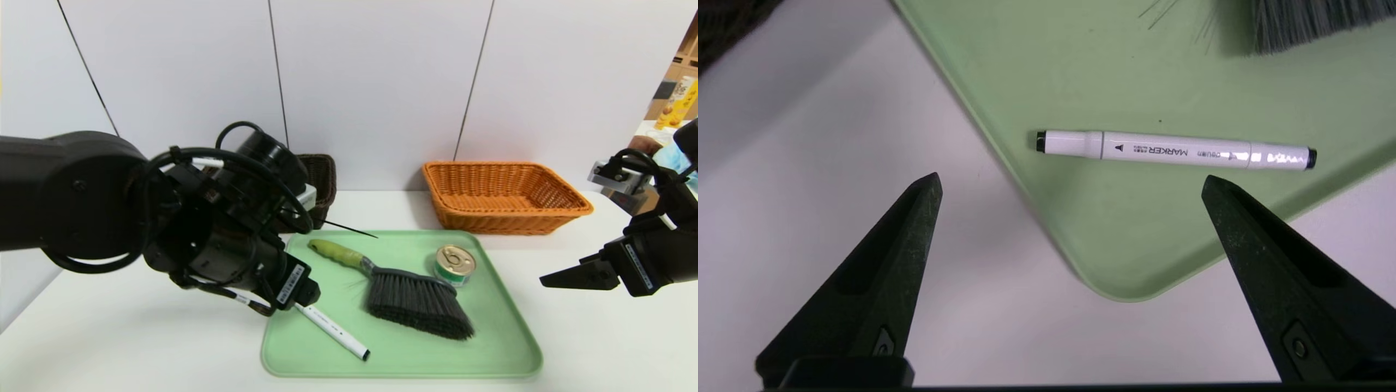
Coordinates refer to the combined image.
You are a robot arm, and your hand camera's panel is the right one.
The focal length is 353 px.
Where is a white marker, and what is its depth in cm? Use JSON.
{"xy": [1175, 150], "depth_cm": 19.0}
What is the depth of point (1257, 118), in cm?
19.8
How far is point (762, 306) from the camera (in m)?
0.251
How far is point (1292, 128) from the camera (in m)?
0.197
